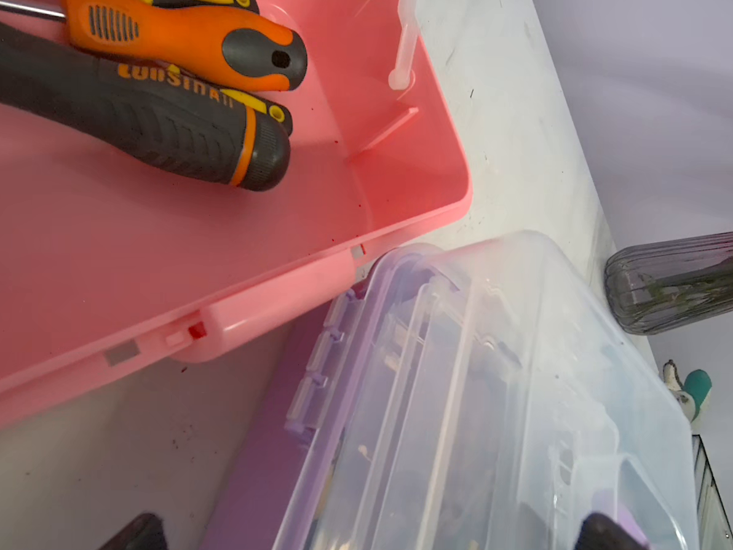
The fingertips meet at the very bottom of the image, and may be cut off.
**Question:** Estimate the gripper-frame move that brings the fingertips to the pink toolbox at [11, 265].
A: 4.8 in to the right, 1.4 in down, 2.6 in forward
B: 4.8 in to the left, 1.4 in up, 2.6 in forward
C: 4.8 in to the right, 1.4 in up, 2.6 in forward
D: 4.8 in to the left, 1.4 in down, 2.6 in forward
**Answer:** B

